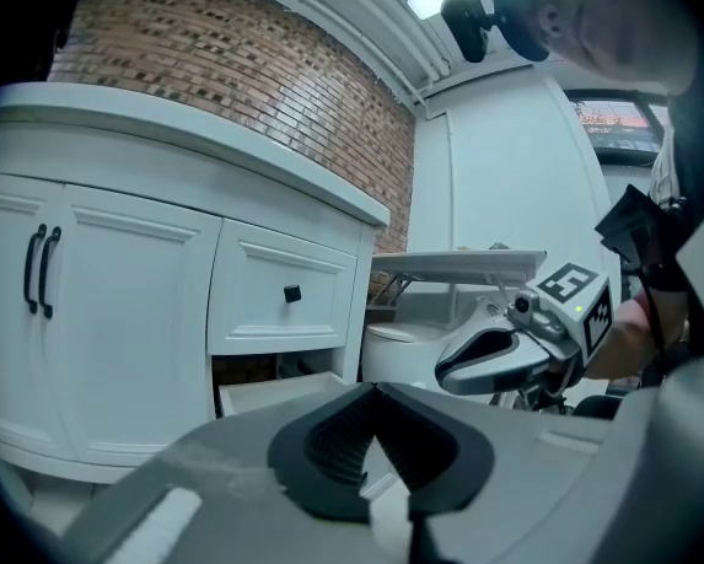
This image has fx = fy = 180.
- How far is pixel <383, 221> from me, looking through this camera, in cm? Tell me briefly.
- Seen from the camera, pixel <383, 221> lies at a depth of 45.3 centimetres.
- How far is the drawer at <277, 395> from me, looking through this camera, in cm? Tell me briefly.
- Seen from the camera, the drawer at <277, 395> lies at a depth of 35.7 centimetres.
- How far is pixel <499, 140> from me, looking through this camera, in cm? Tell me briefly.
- Seen from the camera, pixel <499, 140> lies at a depth of 85.4 centimetres.
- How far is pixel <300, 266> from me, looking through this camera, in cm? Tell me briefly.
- Seen from the camera, pixel <300, 266> lies at a depth of 35.4 centimetres.
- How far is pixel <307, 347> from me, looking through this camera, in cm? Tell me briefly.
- Seen from the camera, pixel <307, 347> lies at a depth of 37.2 centimetres.
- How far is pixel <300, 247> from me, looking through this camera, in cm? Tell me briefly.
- Seen from the camera, pixel <300, 247> lies at a depth of 34.8 centimetres.
